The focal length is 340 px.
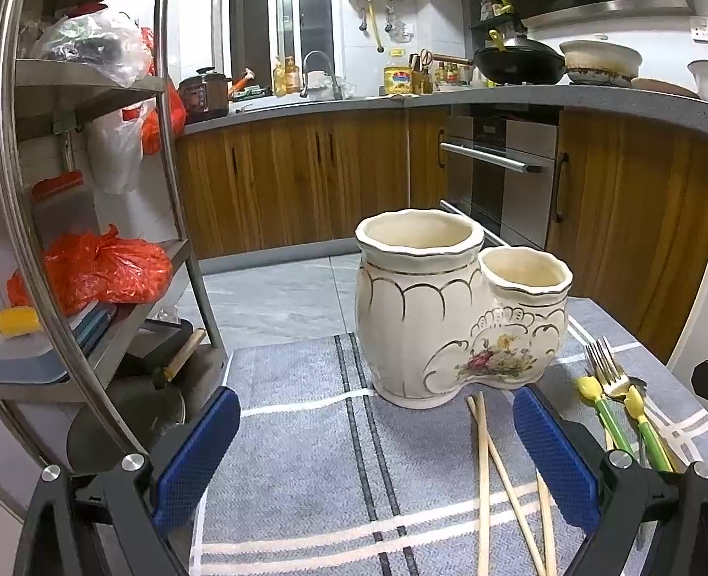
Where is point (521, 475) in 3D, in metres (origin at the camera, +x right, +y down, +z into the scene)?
(0.110, 0.125, 0.181)

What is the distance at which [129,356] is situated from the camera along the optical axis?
2.306 ft

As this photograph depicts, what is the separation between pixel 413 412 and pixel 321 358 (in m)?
0.102

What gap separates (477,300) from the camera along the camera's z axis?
8.12 inches

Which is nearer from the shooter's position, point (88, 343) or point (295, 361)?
point (295, 361)

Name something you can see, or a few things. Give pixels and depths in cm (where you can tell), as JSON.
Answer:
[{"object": "grey striped cloth", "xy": [296, 480], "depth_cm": 19.7}, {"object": "oven", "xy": [499, 167]}, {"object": "gold fork", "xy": [606, 370], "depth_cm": 23.3}, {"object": "cream ceramic utensil holder", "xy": [449, 315], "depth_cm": 19.8}, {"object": "steel shelf rack", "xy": [6, 119]}]

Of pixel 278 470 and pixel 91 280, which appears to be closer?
pixel 278 470

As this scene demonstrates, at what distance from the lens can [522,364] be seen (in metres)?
0.228

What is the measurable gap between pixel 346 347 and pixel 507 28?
1.766 meters

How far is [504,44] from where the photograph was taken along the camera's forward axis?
791 millimetres

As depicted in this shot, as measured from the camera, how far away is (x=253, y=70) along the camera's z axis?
5.894 ft

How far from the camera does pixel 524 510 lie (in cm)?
15.8

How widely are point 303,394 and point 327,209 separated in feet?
4.757

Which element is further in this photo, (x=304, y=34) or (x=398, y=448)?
(x=304, y=34)

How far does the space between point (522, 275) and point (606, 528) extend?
0.822 ft

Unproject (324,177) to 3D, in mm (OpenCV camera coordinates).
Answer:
(-144, -527, 1557)

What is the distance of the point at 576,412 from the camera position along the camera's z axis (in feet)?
0.711

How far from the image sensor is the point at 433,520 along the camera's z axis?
6.48 inches
